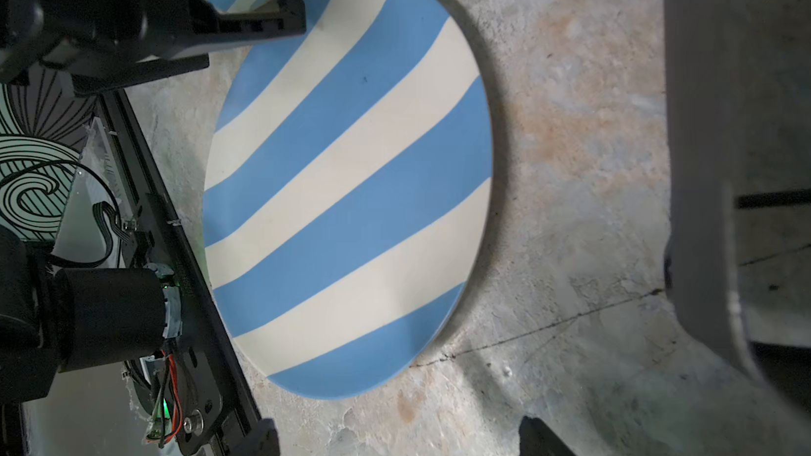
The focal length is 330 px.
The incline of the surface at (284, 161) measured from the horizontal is 0°.
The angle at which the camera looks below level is 59°.
